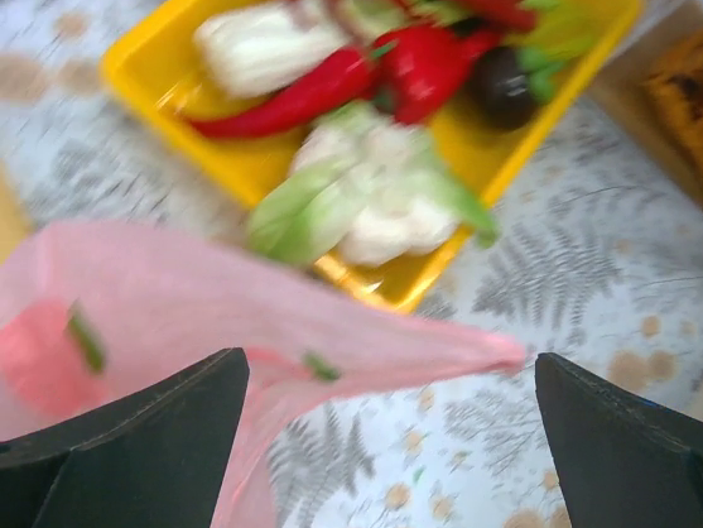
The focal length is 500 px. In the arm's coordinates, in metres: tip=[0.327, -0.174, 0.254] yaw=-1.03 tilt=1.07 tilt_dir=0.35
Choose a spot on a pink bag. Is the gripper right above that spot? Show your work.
Pink bag: pixel (167, 298)
Spot straight below the gripper: (333, 370)
Gap right in the picture ≈ -0.075 m
Gap up in the picture ≈ 0.033 m
Picture right, in the arm's axes = (cos(yaw), sin(yaw)) = (cos(-1.03), sin(-1.03)) = (0.515, -0.857)
Picture up, in the arm's axes = (-sin(yaw), cos(yaw)) = (0.857, 0.515)
Move = gap right × picture right + gap up × picture up = -0.075 × (0.515, -0.857) + 0.033 × (0.857, 0.515) = (-0.010, 0.081) m
Target = tip + move = (0.327, -0.174) + (-0.010, 0.081) = (0.317, -0.093) m
Length of the move = √((-0.010)² + 0.081²) = 0.082 m
Lined up (within 0.02 m)? 0.082 ≥ 0.02, so no
